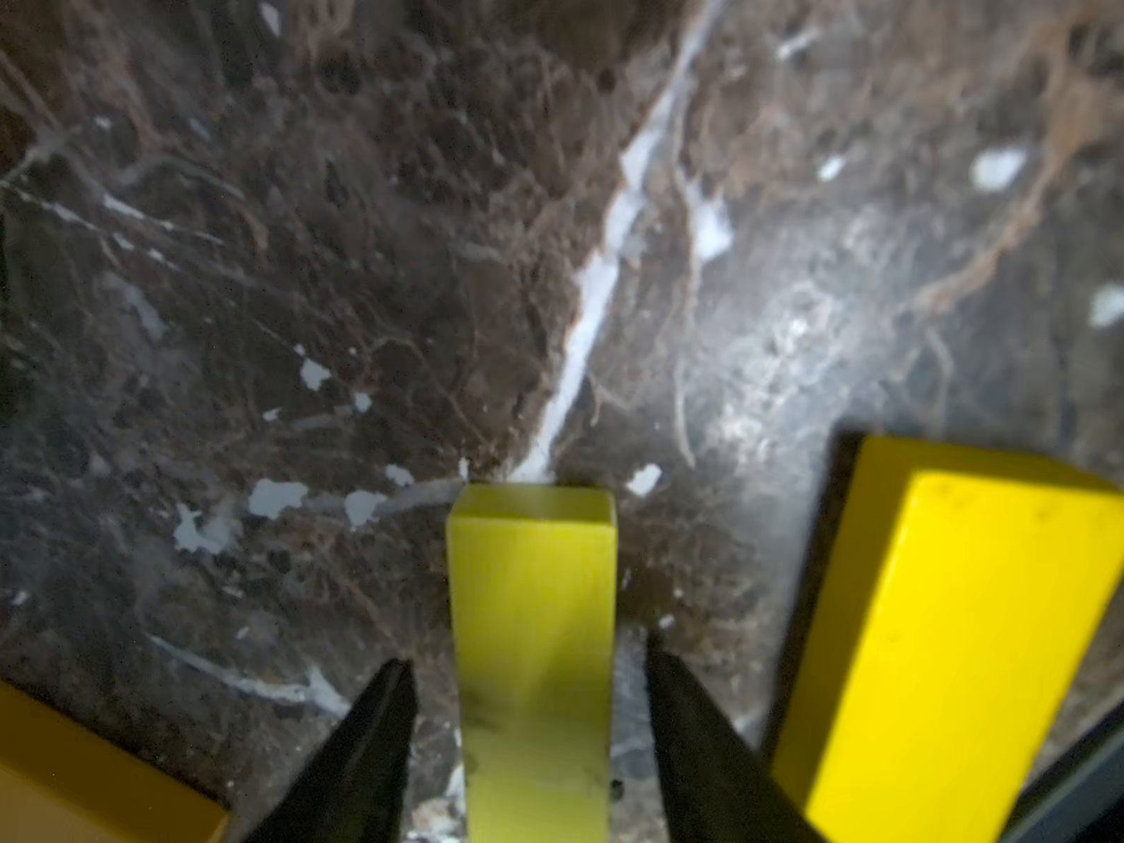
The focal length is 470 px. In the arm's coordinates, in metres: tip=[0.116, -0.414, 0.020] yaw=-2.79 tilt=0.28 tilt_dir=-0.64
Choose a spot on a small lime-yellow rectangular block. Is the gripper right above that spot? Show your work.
Small lime-yellow rectangular block: pixel (529, 570)
Where the gripper would land: (525, 676)
Gap right in the image: about 0.002 m
Gap up in the image: about 0.029 m
Image right, in the arm's axes = (cos(yaw), sin(yaw)) = (cos(-2.79), sin(-2.79)) = (-0.939, -0.344)
Image up, in the arm's axes = (-sin(yaw), cos(yaw)) = (0.344, -0.939)
Move = gap right * image right + gap up * image up = 0.002 * (-0.939, -0.344) + 0.029 * (0.344, -0.939) = (0.008, -0.028) m
Target = tip + move = (0.116, -0.414) + (0.008, -0.028) = (0.124, -0.442) m
Length of the move = sqrt(0.008^2 + (-0.028)^2) = 0.029 m
Lined up (within 0.02 m)? 0.029 >= 0.02, so no
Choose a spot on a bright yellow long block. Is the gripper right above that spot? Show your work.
Bright yellow long block: pixel (943, 641)
Where the gripper would land: (525, 676)
Gap right in the image: about 0.066 m
Gap up in the image: about 0.023 m
Image right, in the arm's axes = (cos(yaw), sin(yaw)) = (cos(-2.79), sin(-2.79)) = (-0.939, -0.344)
Image up, in the arm's axes = (-sin(yaw), cos(yaw)) = (0.344, -0.939)
Move = gap right * image right + gap up * image up = 0.066 * (-0.939, -0.344) + 0.023 * (0.344, -0.939) = (-0.054, -0.044) m
Target = tip + move = (0.116, -0.414) + (-0.054, -0.044) = (0.062, -0.458) m
Length of the move = sqrt((-0.054)^2 + (-0.044)^2) = 0.070 m
Lined up (within 0.02 m)? 0.070 >= 0.02, so no
